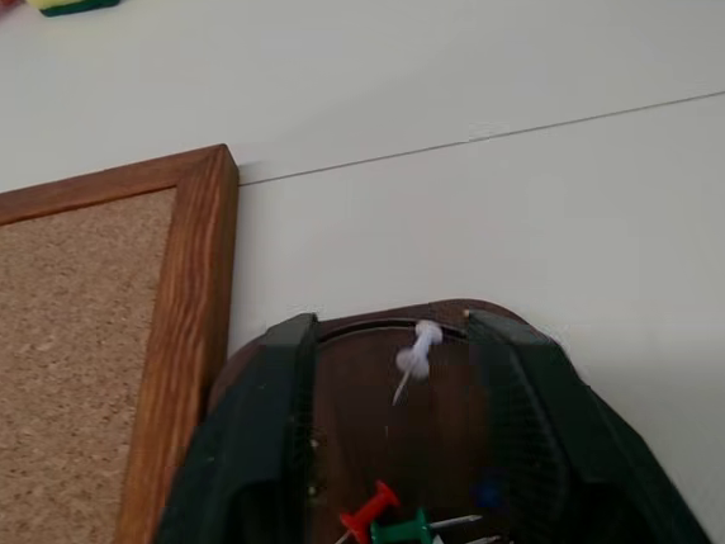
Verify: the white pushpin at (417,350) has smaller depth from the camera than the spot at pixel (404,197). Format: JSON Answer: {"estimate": true}
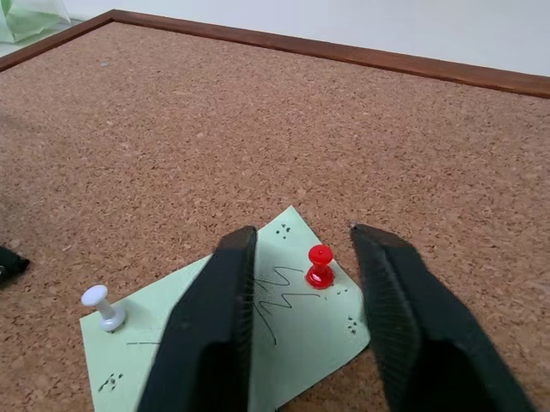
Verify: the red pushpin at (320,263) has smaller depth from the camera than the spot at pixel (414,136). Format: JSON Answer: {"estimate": true}
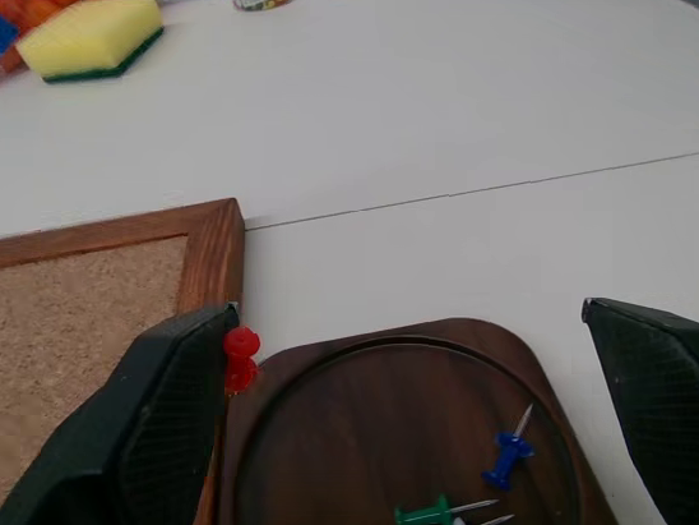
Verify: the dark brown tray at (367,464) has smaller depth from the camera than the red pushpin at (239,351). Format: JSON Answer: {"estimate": false}
